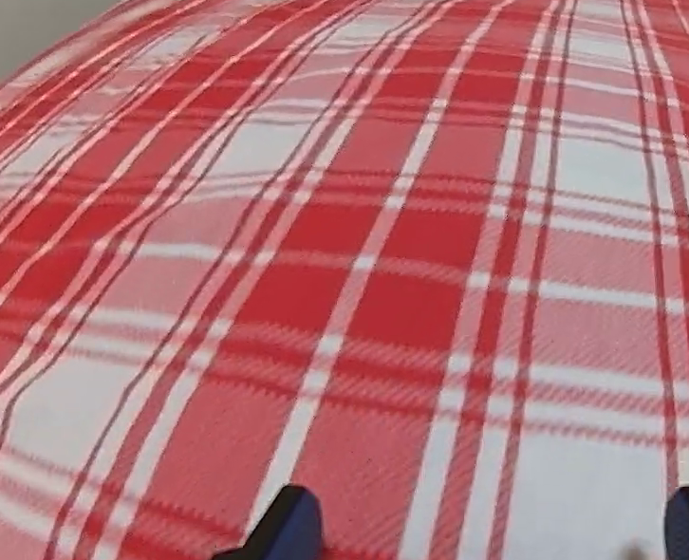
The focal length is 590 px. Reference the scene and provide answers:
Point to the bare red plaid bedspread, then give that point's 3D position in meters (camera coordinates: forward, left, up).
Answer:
(316, 268), at (0.212, 0.010, 0.004)

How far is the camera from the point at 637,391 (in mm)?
153

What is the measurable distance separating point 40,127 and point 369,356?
13.17 inches

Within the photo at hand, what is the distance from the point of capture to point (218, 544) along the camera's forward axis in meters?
0.138

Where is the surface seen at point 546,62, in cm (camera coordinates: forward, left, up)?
(32.8, -11.7, 13.8)

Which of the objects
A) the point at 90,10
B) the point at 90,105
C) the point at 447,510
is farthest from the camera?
the point at 90,10

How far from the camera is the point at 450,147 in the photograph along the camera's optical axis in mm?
262

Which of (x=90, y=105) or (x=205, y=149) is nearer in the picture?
(x=205, y=149)

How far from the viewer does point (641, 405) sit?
0.491ft

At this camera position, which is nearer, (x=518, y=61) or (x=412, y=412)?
(x=412, y=412)

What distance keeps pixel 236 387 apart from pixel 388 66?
0.236 meters

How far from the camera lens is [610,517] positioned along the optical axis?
0.414ft

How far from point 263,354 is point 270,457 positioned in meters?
0.039

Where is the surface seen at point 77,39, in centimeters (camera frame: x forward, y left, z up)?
(56.3, 31.1, 26.8)

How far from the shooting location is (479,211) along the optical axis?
224 mm

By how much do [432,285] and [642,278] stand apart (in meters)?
0.076

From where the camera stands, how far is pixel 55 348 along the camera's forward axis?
0.203 metres

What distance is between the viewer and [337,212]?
236 millimetres
